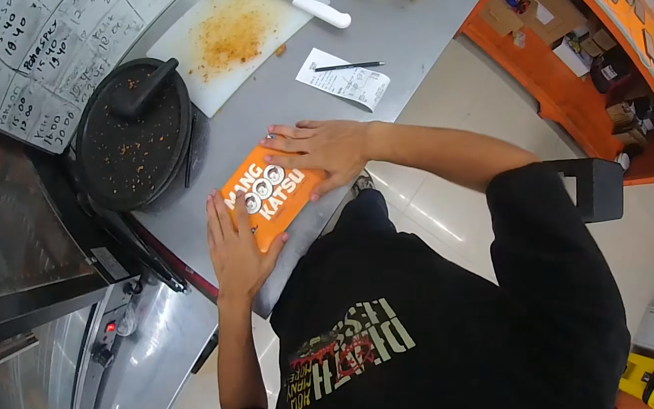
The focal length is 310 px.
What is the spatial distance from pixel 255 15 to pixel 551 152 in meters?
1.56

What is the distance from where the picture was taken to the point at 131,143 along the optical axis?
1.621 ft

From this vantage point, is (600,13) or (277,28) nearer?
(277,28)

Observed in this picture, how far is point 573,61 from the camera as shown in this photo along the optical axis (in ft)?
4.02

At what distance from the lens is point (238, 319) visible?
41.7 centimetres

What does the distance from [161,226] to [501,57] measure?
66.28 inches

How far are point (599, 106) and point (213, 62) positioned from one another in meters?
2.13

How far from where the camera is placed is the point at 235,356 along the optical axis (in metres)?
0.40

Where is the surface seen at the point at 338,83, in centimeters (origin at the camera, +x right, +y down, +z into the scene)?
(1.7, -22.8, 54.6)

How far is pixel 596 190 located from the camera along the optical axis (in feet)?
3.04

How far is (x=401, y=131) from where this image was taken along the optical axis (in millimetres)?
394

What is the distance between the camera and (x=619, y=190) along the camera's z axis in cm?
92.3

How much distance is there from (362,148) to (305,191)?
0.12m

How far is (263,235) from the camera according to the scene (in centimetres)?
47.9

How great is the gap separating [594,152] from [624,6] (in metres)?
0.94

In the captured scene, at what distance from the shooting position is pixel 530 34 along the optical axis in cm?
123.6

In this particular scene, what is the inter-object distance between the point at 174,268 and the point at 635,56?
1634 mm

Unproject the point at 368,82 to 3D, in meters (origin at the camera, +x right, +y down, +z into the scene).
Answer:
(0.074, -0.232, 0.542)

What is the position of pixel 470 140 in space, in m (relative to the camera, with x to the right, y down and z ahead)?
(0.179, -0.081, 0.347)
